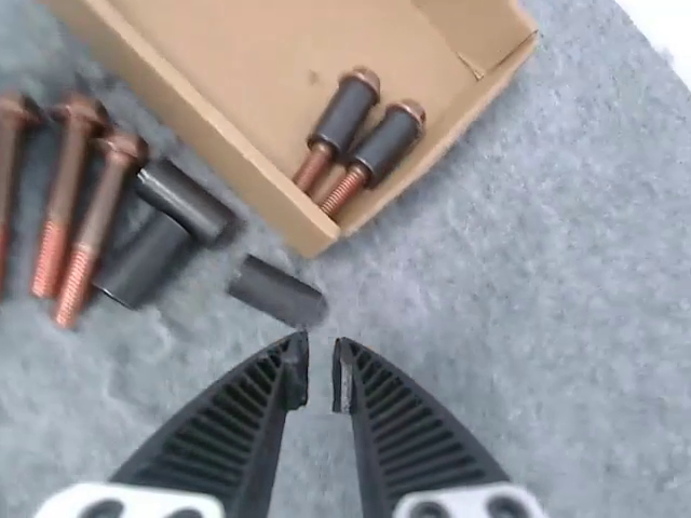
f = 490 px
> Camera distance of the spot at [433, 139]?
Approximately 216 mm.
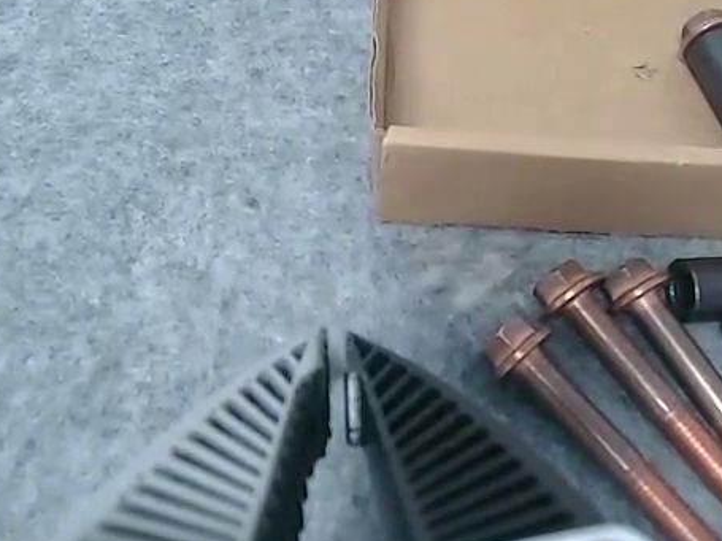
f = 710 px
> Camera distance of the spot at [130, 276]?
Approximately 198 mm.
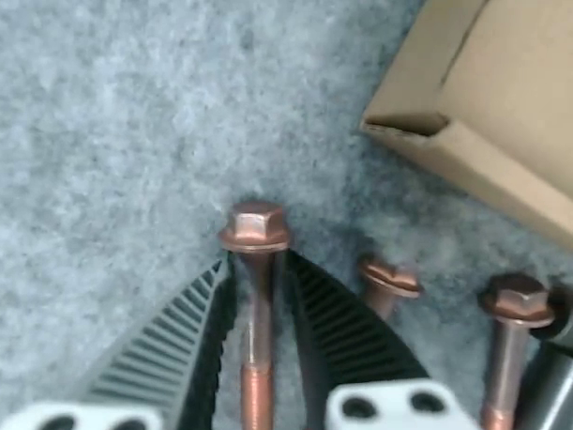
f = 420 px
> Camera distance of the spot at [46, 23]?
Approximately 110 mm.
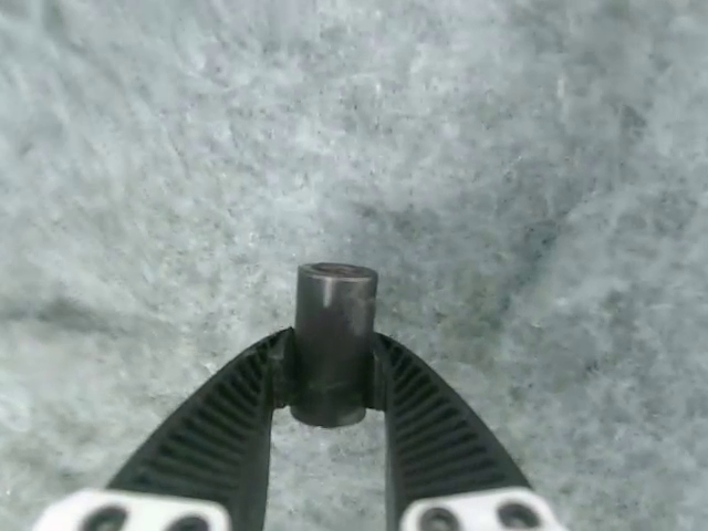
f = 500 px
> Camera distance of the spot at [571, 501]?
Approximately 146 mm.
